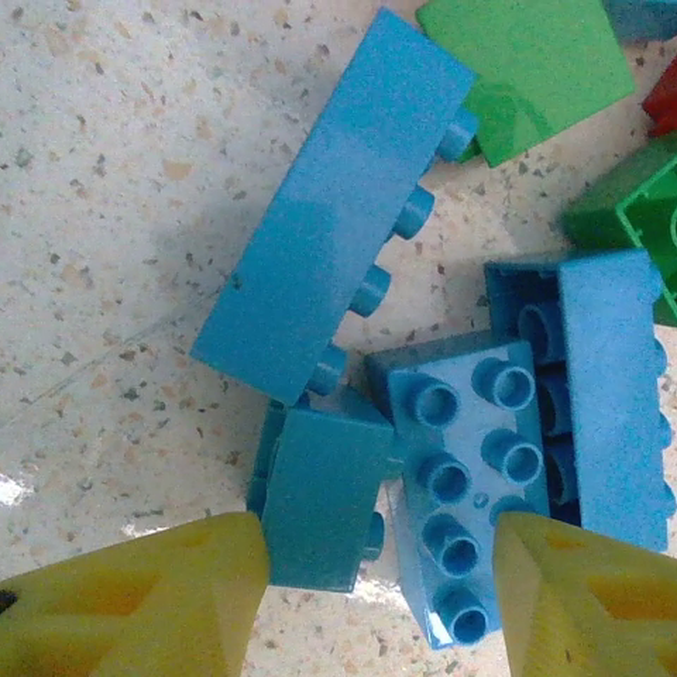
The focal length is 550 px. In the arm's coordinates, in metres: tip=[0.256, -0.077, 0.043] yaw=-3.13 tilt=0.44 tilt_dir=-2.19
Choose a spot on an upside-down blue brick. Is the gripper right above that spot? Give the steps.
Upside-down blue brick: at (593, 395)
Spot straight below the gripper: (369, 530)
Gap right in the picture ~ 0.044 m
Gap up in the picture ~ 0.021 m
Picture right, in the arm's axes = (cos(yaw), sin(yaw)) = (cos(-3.13), sin(-3.13)) = (-1.000, -0.012)
Picture up, in the arm's axes = (-sin(yaw), cos(yaw)) = (0.012, -1.000)
Move = gap right * picture right + gap up * picture up = 0.044 * (-1.000, -0.012) + 0.021 * (0.012, -1.000) = (-0.044, -0.022) m
Target = tip + move = (0.256, -0.077) + (-0.044, -0.022) = (0.212, -0.099) m
Length of the move = sqrt((-0.044)**2 + (-0.022)**2) = 0.049 m
Lined up (within 0.02 m)? 0.049 >= 0.02, so no
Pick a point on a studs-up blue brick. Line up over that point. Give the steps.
Studs-up blue brick: at (459, 494)
Spot straight below the gripper: (369, 530)
Gap right in the picture ~ 0.020 m
Gap up in the picture ~ 0.002 m
Picture right, in the arm's axes = (cos(yaw), sin(yaw)) = (cos(-3.13), sin(-3.13)) = (-1.000, -0.012)
Picture up, in the arm's axes = (-sin(yaw), cos(yaw)) = (0.012, -1.000)
Move = gap right * picture right + gap up * picture up = 0.020 * (-1.000, -0.012) + 0.002 * (0.012, -1.000) = (-0.020, -0.002) m
Target = tip + move = (0.256, -0.077) + (-0.020, -0.002) = (0.236, -0.079) m
Length of the move = sqrt((-0.020)**2 + (-0.002)**2) = 0.02010 m
Lined up to begin with (within 0.02 m)? 0.02010 >= 0.02, so no
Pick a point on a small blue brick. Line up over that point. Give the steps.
Small blue brick: at (325, 494)
Spot straight below the gripper: (369, 530)
Gap right in the picture ~ -0.007 m
Gap up in the picture ~ 0.007 m
Picture right, in the arm's axes = (cos(yaw), sin(yaw)) = (cos(-3.13), sin(-3.13)) = (-1.000, -0.012)
Picture up, in the arm's axes = (-sin(yaw), cos(yaw)) = (0.012, -1.000)
Move = gap right * picture right + gap up * picture up = -0.007 * (-1.000, -0.012) + 0.007 * (0.012, -1.000) = (0.007, -0.007) m
Target = tip + move = (0.256, -0.077) + (0.007, -0.007) = (0.263, -0.084) m
Length of the move = sqrt(0.007**2 + (-0.007)**2) = 0.010 m
Lined up to begin with (within 0.02 m)? 0.010 < 0.02, so yes
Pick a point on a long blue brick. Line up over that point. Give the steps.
Long blue brick: at (332, 233)
Spot straight below the gripper: (369, 530)
Gap right in the picture ~ -0.006 m
Gap up in the picture ~ 0.051 m
Picture right, in the arm's axes = (cos(yaw), sin(yaw)) = (cos(-3.13), sin(-3.13)) = (-1.000, -0.012)
Picture up, in the arm's axes = (-sin(yaw), cos(yaw)) = (0.012, -1.000)
Move = gap right * picture right + gap up * picture up = -0.006 * (-1.000, -0.012) + 0.051 * (0.012, -1.000) = (0.007, -0.051) m
Target = tip + move = (0.256, -0.077) + (0.007, -0.051) = (0.263, -0.128) m
Length of the move = sqrt(0.007**2 + (-0.051)**2) = 0.051 m
Lined up to begin with (within 0.02 m)? 0.051 >= 0.02, so no
